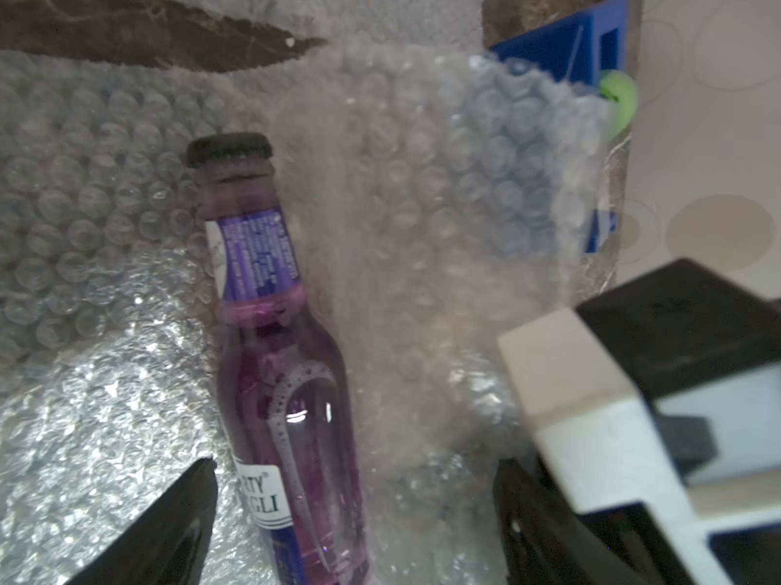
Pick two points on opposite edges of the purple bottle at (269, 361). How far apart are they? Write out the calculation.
Actual size ~ 4.4 cm
Edges: (219, 368), (340, 353)
Size in pixels = sqrt((340 - 219)**2 + (368 - 353)**2) = 122 px
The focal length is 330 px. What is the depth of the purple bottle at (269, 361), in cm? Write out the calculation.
Depth = focal length * actual size / size in pixels = 330 * 4.4 / 122 = 11.9 cm
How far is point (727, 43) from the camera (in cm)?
40.1
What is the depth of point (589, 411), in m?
0.06
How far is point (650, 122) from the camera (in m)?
0.47
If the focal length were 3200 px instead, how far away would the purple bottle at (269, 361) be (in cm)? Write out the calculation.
Depth = focal length * actual size / size in pixels = 3200 * 4.4 / 122 = 115.4 cm
